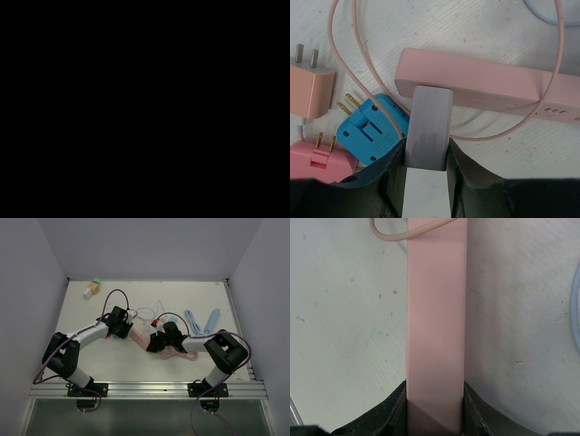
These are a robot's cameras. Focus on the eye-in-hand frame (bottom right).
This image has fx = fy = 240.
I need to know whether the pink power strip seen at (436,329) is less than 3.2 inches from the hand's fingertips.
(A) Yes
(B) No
(A)
